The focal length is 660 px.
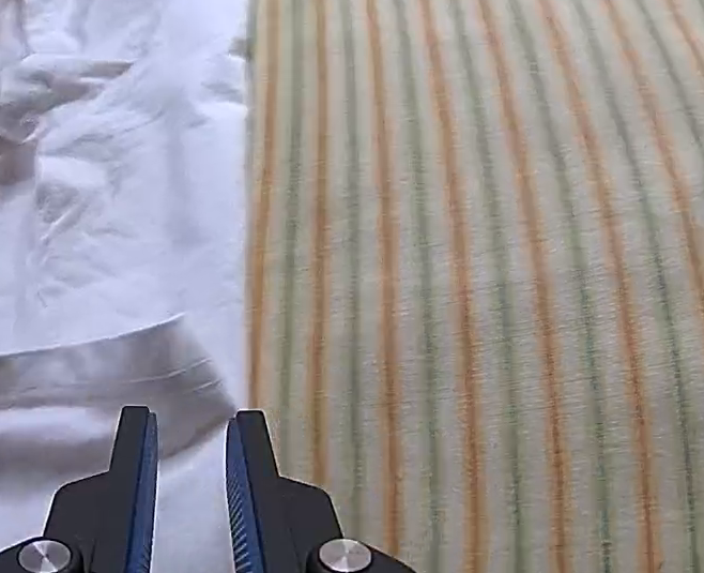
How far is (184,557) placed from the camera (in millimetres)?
152

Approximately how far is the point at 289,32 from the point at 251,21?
2.3 cm

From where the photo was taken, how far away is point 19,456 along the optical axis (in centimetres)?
17.6

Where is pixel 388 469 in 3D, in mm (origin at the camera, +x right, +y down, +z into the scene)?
(10, 42, 151)

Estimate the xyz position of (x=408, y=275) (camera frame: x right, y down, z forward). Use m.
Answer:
(0.014, -0.003, 0.169)

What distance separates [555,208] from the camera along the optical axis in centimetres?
15.9

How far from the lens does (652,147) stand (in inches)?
6.00

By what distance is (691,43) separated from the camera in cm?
15.6

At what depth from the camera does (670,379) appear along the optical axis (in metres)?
0.132

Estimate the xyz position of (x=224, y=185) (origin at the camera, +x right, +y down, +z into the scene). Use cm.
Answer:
(-3.8, -3.0, 19.2)

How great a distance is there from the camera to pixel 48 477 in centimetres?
17.4

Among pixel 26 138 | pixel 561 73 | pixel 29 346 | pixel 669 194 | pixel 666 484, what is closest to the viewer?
pixel 666 484

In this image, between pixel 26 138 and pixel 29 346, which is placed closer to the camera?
pixel 29 346

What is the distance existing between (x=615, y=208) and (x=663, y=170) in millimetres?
16

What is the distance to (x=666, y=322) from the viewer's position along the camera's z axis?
13.7cm

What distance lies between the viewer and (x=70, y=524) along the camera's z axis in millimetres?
83

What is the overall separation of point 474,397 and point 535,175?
2.29 inches

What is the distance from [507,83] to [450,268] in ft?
0.189

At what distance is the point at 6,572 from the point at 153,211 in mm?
149

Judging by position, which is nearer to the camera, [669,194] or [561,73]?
[669,194]

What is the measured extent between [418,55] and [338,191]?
5.1 centimetres

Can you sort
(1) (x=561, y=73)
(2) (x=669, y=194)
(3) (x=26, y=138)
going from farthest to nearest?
(3) (x=26, y=138) > (1) (x=561, y=73) > (2) (x=669, y=194)
